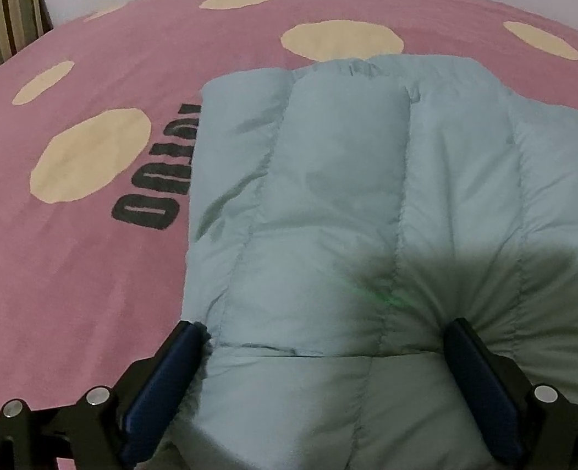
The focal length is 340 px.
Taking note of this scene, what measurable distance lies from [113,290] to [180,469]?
0.08 m

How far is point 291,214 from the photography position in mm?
117

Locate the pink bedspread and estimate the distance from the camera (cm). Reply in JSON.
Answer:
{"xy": [48, 293], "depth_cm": 13.8}

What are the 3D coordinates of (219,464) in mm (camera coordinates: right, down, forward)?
(-21, 63, 78)

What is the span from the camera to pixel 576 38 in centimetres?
30.7

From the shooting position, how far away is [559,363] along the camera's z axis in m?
0.08

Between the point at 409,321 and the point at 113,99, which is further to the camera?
the point at 113,99

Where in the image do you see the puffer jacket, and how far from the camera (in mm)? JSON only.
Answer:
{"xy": [406, 189], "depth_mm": 119}

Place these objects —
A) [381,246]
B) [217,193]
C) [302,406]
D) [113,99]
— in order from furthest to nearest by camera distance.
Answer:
1. [113,99]
2. [217,193]
3. [381,246]
4. [302,406]

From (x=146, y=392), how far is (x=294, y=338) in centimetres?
4.4

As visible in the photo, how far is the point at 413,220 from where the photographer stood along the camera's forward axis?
11.3cm

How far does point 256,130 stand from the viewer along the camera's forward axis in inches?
5.53

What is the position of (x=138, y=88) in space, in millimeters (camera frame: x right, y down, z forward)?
(-129, -123, 250)

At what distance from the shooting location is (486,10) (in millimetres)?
334

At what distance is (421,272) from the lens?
10.3cm

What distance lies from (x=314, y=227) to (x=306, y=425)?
2.43 inches

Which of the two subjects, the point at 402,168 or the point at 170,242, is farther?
the point at 170,242

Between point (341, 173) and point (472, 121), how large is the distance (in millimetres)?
74

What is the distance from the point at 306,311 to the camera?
98 mm
